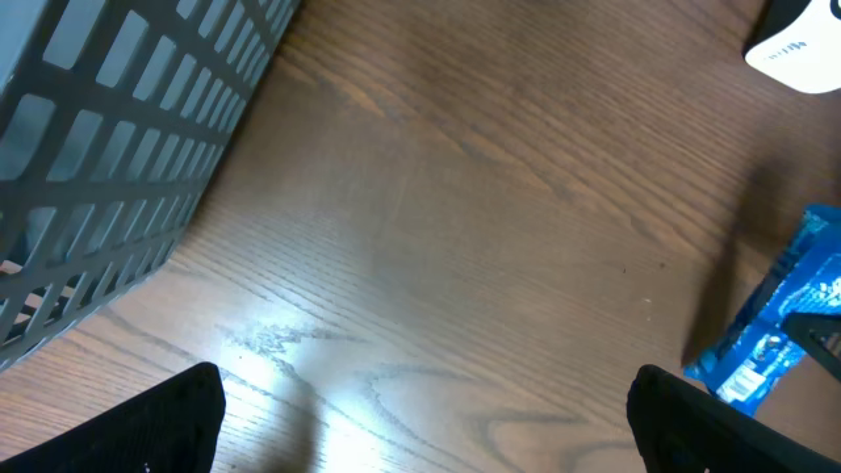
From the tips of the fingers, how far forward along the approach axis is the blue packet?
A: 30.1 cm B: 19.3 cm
B

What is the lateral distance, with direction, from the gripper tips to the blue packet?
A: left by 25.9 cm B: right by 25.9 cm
B

